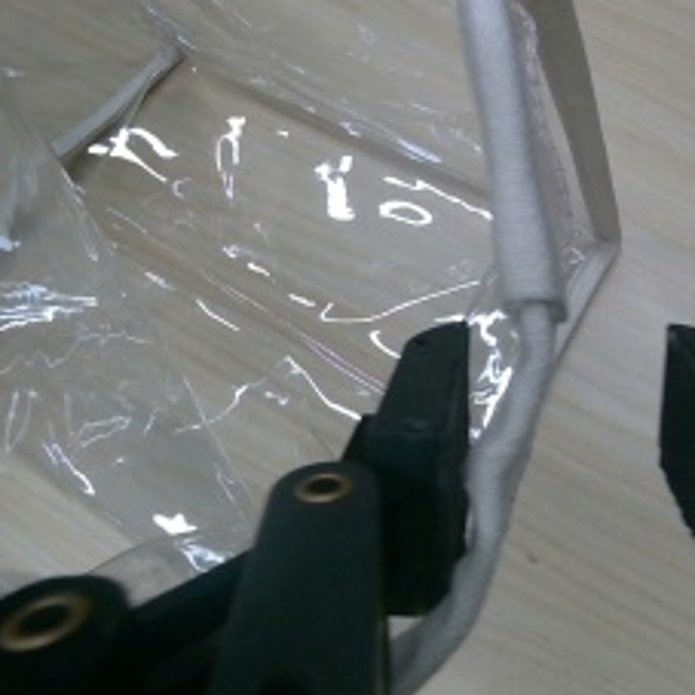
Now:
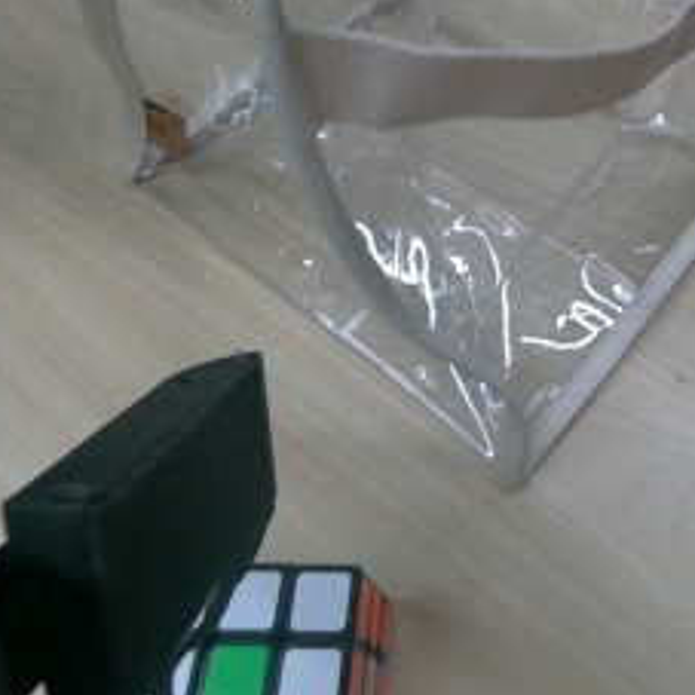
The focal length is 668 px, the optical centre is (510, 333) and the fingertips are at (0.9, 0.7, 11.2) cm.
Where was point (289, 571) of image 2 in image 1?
out of view
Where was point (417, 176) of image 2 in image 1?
[207, 295]
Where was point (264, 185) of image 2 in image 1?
[41, 359]
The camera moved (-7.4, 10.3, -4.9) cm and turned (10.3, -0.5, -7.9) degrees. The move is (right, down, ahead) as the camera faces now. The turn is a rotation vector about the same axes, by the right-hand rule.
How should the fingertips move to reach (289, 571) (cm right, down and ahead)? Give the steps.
Same point in image 1: out of view, so can't triangulate
Estimated depth ~ 17.7 cm
Right of the camera = (x - centre x) * depth / focal length = (289 - 510) * 17.7 / 668 = -5.9 cm
Down from the camera = (y - centre y) * depth / focal length = (571 - 333) * 17.7 / 668 = 6.3 cm
From the fingertips = (right, down, depth) - fingertips = (-5.9, 6.3, 17.7) - (0.9, 0.7, 11.2) = (-6.8, 5.6, 6.5) cm
Is that point where the fingertips would close? no
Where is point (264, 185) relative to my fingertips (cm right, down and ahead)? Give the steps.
Same point in image 1: (41, 359)
Lens distortion: small
Without the rotation = (41, 359) rotated by (-10.3, 0.5, 7.9) degrees = (35, 415)
Shift in y = 415 - 185 = 230 px
Pixels from centre = 415 - 333 = 82 px
Depth = (focal length * move down - pixels from centre * move ahead) / shift = (668 * 10.3 - 82 * (-4.9)) / 230 = (6880.4 - (-401.8)) / 230 = 7282.2 / 230 = 31.7 cm
Right of the camera = (x - centre x) * depth / focal length = (264 - 510) * 31.7 / 668 = -11.7 cm
Down from the camera = (y - centre y) * depth / focal length = (185 - 333) * 31.7 / 668 = -7.0 cm
From the fingertips = (right, down, depth) - fingertips = (-11.7, -7.0, 31.7) - (0.9, 0.7, 11.2) = (-12.6, -7.7, 20.5) cm
Is that point where the fingertips would close? no
